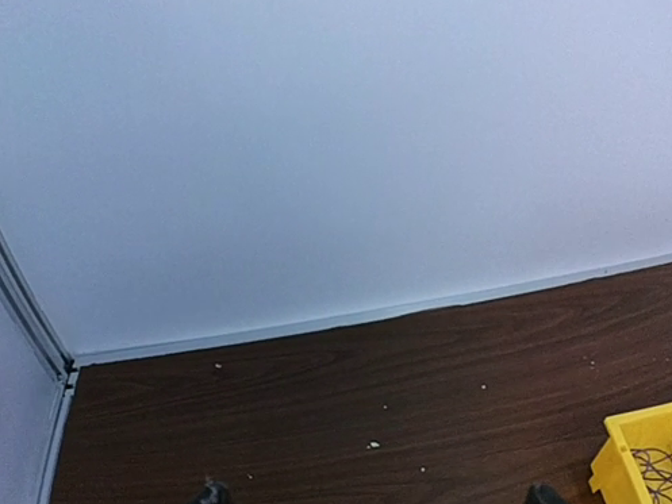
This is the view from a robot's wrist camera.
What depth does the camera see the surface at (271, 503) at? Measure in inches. about 14.8 inches
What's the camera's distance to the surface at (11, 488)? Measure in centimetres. about 38.2 centimetres
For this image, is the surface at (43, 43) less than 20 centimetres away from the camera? no
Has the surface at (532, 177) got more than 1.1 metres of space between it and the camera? no
